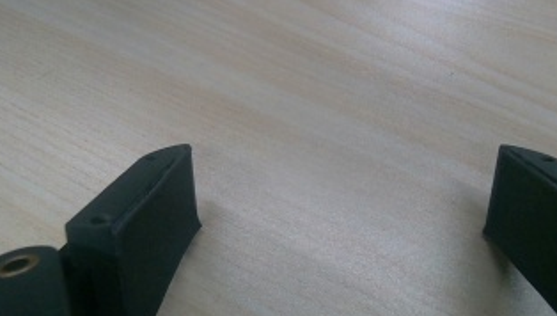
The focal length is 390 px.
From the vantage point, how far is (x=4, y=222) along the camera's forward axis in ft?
0.363

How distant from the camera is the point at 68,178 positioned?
4.54 inches

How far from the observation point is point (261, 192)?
0.109m

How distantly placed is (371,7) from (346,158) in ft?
0.207

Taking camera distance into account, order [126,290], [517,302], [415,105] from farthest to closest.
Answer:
[415,105]
[517,302]
[126,290]

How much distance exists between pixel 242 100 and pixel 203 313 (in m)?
0.062

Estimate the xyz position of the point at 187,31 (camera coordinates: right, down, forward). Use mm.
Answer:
(-32, -45, 138)

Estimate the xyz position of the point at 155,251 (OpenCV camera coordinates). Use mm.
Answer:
(-22, 17, 73)

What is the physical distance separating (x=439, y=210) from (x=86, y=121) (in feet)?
0.356

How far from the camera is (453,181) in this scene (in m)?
0.106

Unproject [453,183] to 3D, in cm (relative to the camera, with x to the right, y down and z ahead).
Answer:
(4.9, 0.7, 10.6)

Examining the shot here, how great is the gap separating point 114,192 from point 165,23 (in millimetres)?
89

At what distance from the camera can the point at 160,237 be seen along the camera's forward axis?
0.075 metres

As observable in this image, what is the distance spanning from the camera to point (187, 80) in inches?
5.04

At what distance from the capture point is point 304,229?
10.3 centimetres

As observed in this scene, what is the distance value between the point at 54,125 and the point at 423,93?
11.6cm

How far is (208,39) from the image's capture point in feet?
0.445

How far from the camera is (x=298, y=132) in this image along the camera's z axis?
0.383 ft

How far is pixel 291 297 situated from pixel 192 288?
0.025 metres

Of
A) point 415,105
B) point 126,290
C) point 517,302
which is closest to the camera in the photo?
point 126,290

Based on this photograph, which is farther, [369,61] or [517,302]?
[369,61]

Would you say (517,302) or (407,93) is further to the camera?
(407,93)

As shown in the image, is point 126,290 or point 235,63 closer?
point 126,290
